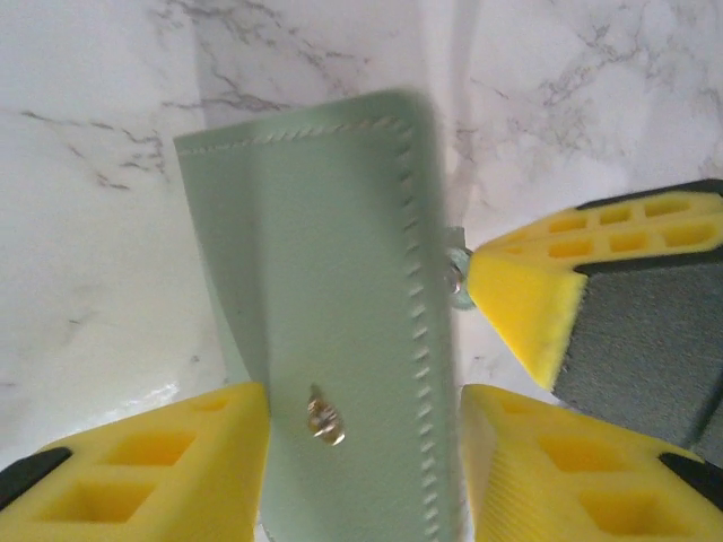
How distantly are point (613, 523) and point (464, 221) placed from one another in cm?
13.2

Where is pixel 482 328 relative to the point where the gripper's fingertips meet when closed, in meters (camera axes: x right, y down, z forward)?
(0.054, -0.003, 0.102)

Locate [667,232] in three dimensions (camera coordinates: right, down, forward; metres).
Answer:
(0.073, -0.009, 0.104)

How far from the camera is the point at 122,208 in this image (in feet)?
0.337

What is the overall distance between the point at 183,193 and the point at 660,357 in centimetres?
11.7

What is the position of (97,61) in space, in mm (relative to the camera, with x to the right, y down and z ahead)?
(-57, -45, 96)

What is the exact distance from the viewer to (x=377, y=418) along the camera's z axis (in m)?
0.081

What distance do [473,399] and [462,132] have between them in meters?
0.118

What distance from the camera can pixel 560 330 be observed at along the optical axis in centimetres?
10.4

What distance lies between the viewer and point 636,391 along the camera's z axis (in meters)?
0.101

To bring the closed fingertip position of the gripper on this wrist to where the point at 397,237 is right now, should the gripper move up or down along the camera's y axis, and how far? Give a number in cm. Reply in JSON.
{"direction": "up", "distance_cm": 3.5}

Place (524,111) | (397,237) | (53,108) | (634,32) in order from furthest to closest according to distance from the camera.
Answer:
(634,32)
(524,111)
(53,108)
(397,237)

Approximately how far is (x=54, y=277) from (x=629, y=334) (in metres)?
0.128

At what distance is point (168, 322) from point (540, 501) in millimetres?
94

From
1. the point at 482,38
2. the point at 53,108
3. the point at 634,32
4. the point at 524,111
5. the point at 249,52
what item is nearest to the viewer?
the point at 53,108

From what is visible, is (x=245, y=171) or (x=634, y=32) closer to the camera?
(x=245, y=171)

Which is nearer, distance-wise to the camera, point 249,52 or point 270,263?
point 270,263

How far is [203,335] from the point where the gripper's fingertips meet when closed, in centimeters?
5.1

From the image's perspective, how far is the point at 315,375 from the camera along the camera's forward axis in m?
0.087

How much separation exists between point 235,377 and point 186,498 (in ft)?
0.195

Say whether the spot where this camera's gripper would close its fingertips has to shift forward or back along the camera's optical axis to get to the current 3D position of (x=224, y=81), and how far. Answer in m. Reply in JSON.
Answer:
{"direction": "forward", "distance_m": 0.018}

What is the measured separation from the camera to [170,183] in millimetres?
109

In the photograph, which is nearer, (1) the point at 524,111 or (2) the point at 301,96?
(2) the point at 301,96

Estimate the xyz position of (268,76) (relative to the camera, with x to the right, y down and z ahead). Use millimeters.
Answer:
(-25, -53, 120)

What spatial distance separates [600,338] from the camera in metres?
0.100

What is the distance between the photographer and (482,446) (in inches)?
3.08

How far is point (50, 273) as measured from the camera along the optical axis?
96mm
